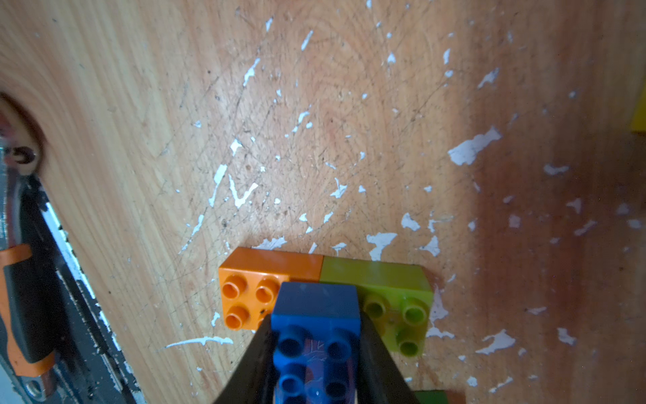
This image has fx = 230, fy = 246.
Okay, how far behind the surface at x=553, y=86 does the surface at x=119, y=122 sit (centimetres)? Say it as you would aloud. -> three centimetres
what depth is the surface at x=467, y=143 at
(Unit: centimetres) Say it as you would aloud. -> ten centimetres
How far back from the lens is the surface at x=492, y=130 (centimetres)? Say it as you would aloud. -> nine centimetres
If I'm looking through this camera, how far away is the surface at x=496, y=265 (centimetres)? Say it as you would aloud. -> eleven centimetres
